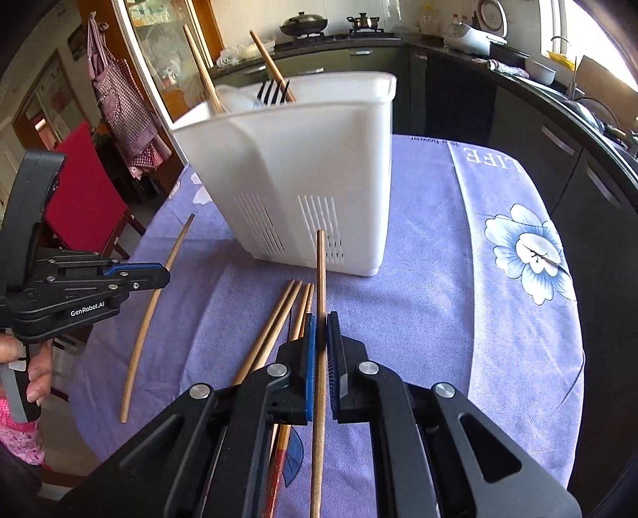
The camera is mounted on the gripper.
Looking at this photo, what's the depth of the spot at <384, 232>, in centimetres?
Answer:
roughly 17.5 centimetres
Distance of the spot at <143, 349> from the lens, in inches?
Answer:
roughly 8.3 inches
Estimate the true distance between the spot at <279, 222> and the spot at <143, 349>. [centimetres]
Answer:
roughly 21.0 centimetres
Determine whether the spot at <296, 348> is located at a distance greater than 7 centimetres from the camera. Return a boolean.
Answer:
true
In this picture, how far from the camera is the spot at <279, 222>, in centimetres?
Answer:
roughly 18.3 centimetres
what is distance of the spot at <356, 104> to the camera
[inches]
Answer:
roughly 3.5 inches
